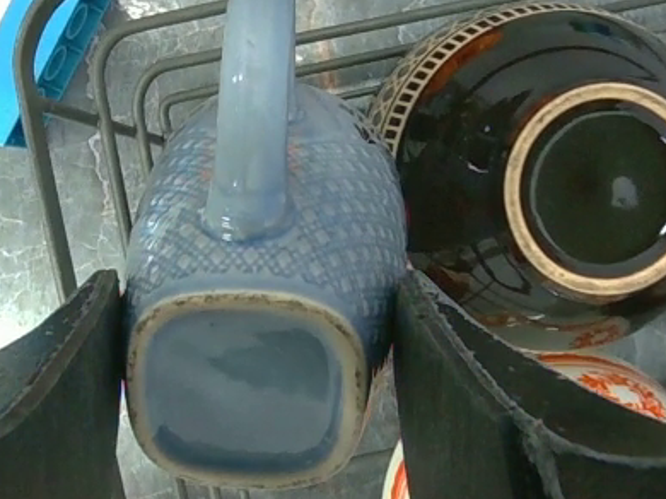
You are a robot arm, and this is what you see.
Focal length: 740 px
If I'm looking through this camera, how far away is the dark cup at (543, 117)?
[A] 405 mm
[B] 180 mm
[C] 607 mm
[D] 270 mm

B

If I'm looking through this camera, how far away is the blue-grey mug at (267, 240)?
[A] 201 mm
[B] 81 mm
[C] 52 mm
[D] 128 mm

D

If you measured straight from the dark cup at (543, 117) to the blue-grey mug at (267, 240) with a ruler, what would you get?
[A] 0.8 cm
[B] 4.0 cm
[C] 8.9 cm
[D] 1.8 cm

C

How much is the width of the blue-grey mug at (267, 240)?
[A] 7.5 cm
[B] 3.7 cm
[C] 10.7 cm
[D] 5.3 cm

D

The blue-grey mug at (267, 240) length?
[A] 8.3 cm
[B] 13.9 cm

A

